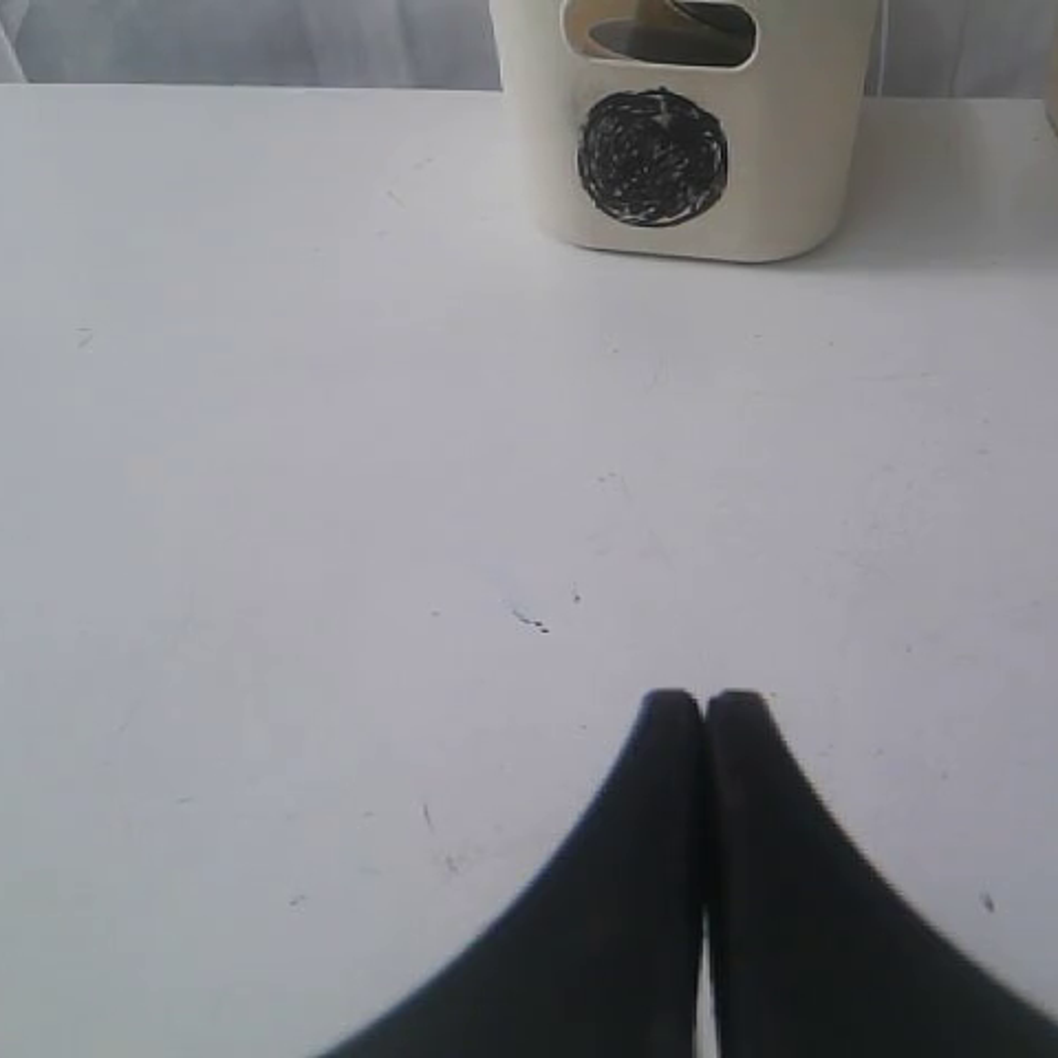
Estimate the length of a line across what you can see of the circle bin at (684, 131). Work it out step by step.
Physical span ≈ 14.8 cm
Edges: (519, 131), (856, 131)
Span in the image = 856 − 519 = 337 px
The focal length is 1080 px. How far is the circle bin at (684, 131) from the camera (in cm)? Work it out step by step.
Distance from the camera = focal length × physical span ÷ span in the image = 1080 × 14.8 ÷ 337 = 47.4 cm
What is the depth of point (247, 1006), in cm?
23.7
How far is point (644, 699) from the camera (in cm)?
30.4
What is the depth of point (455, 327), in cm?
46.4
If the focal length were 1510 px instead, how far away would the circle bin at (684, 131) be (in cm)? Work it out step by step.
Distance from the camera = focal length × physical span ÷ span in the image = 1510 × 14.8 ÷ 337 = 66.3 cm
